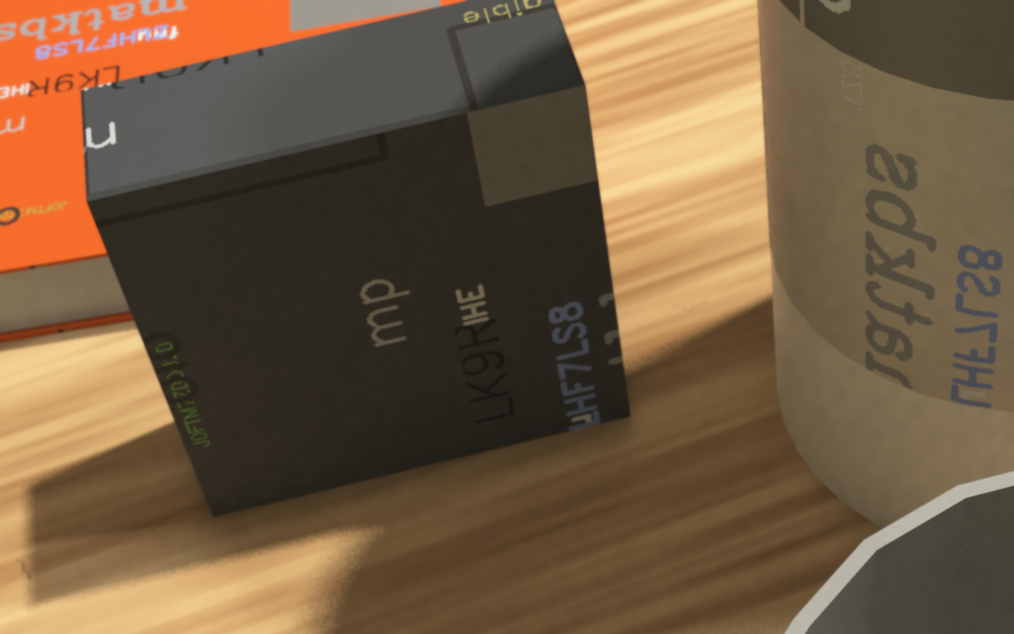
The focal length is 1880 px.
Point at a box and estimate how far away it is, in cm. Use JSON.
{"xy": [363, 247], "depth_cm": 31.7}
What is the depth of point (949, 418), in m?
0.304
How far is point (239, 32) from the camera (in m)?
0.431
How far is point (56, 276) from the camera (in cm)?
39.1
